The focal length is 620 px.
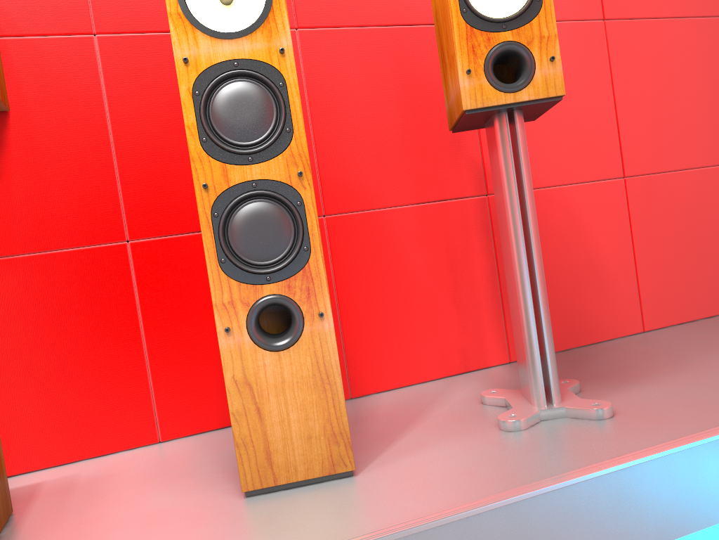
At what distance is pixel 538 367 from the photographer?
50.7 inches

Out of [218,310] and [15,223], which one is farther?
[15,223]

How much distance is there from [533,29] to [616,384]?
2.69 feet

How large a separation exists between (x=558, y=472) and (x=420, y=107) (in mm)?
1098

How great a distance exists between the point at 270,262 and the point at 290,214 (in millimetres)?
92

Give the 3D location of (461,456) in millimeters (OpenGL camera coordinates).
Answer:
(188, -342, -1143)

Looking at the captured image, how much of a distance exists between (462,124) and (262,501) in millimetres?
859

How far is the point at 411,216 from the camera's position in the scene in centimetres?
175

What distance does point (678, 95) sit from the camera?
2056 mm

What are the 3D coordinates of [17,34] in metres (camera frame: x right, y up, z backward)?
(-0.79, 0.54, -1.44)

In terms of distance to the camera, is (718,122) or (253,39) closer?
(253,39)

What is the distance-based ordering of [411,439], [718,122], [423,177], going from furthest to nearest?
[718,122] > [423,177] > [411,439]

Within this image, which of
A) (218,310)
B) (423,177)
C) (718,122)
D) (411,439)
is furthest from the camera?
(718,122)

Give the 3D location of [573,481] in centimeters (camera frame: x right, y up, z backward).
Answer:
(33, -33, -97)

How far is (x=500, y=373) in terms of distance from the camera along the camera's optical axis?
174 centimetres

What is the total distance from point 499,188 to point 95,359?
40.1 inches

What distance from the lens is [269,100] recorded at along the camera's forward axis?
108 cm

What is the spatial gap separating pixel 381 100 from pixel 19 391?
3.82 feet

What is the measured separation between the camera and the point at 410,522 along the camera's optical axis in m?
0.90

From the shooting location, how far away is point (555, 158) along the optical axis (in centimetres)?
190

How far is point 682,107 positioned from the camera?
2.06m

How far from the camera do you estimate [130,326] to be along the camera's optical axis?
1511mm
